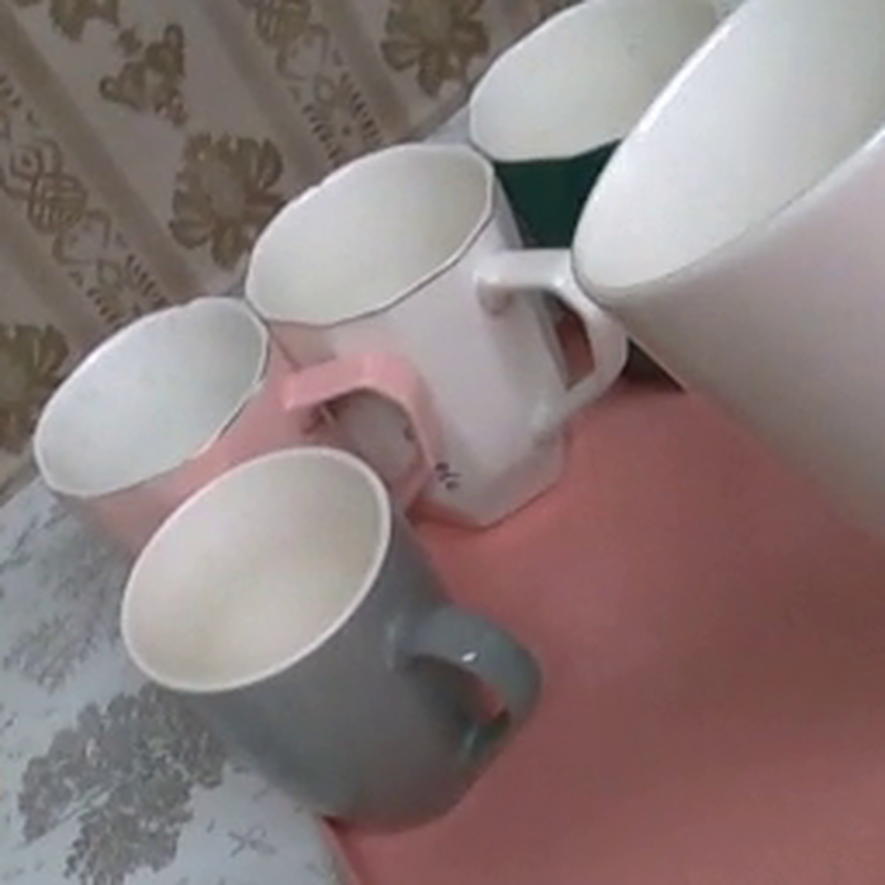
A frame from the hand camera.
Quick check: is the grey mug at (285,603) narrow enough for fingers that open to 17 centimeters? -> Yes.
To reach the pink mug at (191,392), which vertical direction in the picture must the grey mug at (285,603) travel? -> Up.
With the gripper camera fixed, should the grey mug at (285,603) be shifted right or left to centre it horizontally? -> Right.
